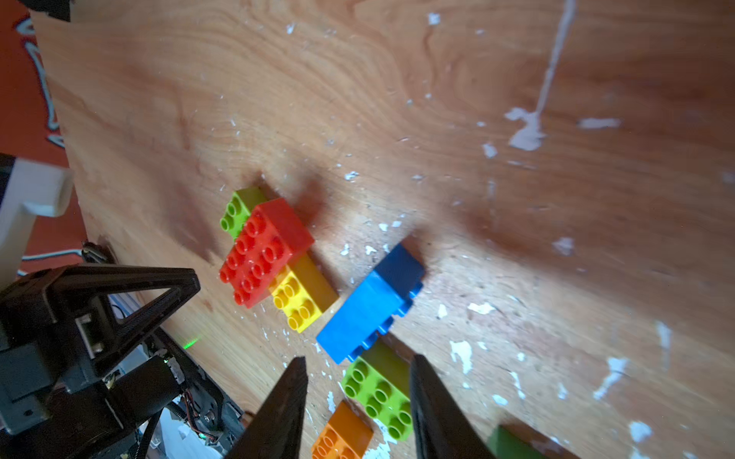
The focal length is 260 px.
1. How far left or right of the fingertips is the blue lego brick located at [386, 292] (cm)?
right 1.1 centimetres
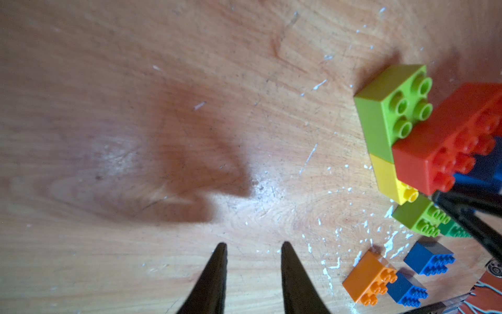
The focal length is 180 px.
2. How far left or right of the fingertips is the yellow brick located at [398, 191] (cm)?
right 11.1 centimetres
